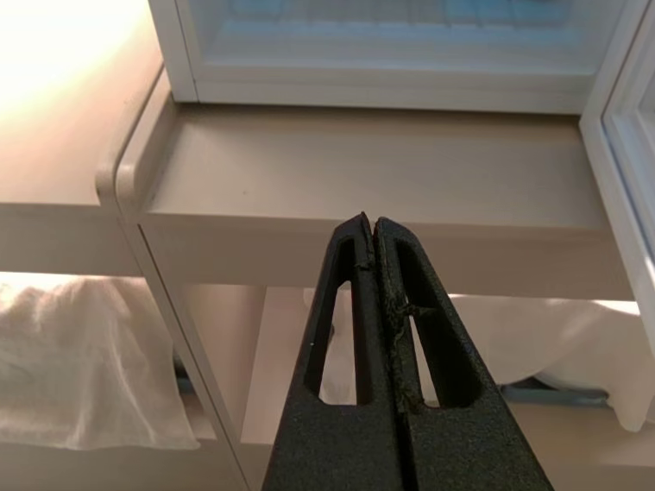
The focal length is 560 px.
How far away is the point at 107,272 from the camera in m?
0.506

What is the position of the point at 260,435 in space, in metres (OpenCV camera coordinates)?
(-0.101, 0.281, 0.814)

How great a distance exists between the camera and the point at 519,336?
0.712 m

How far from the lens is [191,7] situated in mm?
427

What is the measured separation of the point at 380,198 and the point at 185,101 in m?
0.195

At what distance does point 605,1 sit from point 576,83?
0.060 metres

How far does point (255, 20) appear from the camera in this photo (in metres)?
0.498

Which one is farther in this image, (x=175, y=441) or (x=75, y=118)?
(x=175, y=441)

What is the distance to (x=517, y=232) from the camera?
0.412 metres

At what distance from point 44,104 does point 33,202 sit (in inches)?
5.17

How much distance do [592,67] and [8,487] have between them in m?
1.224

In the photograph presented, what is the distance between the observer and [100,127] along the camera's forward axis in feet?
1.602

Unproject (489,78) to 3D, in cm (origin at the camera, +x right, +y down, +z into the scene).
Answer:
(12.9, -13.3, 45.1)

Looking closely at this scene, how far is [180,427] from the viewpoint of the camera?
0.805 metres

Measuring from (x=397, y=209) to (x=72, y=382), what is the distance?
2.005 ft

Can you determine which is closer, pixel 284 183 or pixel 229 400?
pixel 284 183

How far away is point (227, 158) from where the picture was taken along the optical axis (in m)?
0.456

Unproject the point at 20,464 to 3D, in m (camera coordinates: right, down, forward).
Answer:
(-0.533, 0.380, 0.943)

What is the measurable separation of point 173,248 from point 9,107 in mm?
211

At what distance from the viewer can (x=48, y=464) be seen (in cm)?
93.2

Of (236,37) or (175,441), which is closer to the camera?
(236,37)
